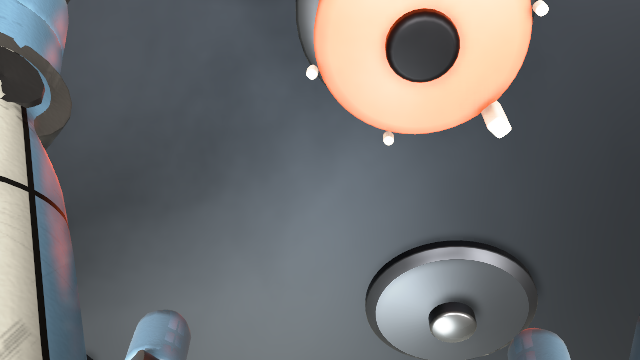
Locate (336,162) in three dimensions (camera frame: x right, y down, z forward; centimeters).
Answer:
(1.1, -1.1, 33.6)

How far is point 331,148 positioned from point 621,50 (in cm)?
17.0

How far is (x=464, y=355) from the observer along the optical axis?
42.0 centimetres

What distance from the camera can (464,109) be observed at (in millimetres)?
247

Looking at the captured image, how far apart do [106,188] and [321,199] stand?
0.148m

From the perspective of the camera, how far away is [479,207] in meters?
0.350

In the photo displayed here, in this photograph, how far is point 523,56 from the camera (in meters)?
0.234

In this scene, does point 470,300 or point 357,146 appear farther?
point 470,300

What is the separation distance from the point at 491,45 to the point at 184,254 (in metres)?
0.265

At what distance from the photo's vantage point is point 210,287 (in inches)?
16.14

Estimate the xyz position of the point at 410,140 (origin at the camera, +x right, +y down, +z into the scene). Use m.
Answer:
(0.056, -0.024, 0.324)

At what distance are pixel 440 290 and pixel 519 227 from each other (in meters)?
0.071

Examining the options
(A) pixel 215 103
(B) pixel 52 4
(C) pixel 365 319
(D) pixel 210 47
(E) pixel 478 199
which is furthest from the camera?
(C) pixel 365 319

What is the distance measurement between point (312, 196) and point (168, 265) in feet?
0.429

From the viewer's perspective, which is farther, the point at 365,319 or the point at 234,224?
the point at 365,319

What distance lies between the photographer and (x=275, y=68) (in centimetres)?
30.2

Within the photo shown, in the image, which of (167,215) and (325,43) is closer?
(325,43)

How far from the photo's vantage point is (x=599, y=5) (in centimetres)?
27.1

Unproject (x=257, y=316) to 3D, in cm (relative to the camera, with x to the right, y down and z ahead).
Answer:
(-5.1, 11.1, 42.6)

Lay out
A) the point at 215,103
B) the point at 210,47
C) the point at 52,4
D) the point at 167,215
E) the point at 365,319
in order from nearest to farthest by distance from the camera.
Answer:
the point at 52,4 → the point at 210,47 → the point at 215,103 → the point at 167,215 → the point at 365,319

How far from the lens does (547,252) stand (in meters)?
0.368

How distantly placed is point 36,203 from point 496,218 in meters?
0.334

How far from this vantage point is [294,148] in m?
0.332
